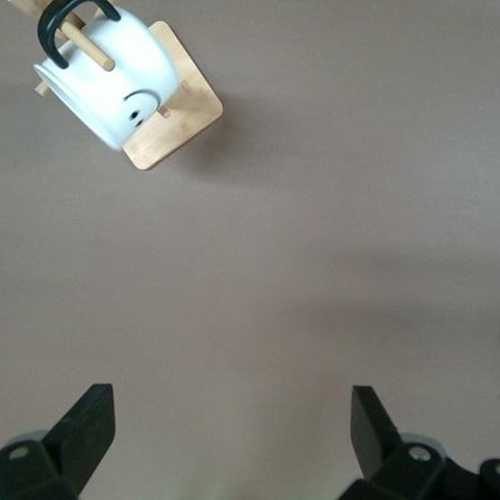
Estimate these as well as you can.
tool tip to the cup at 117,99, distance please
27.4 centimetres
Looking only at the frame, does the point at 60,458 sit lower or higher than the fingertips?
lower
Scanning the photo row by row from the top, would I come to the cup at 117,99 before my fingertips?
yes
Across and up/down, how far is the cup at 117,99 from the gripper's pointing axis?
10.6 centimetres to the left, then 17.4 centimetres up
